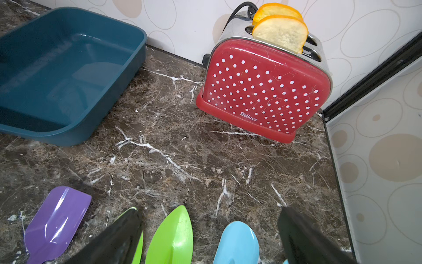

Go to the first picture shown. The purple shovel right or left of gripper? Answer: left
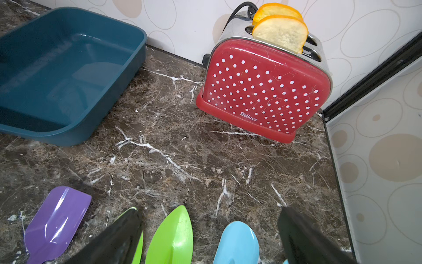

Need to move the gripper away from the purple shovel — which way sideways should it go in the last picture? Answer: right
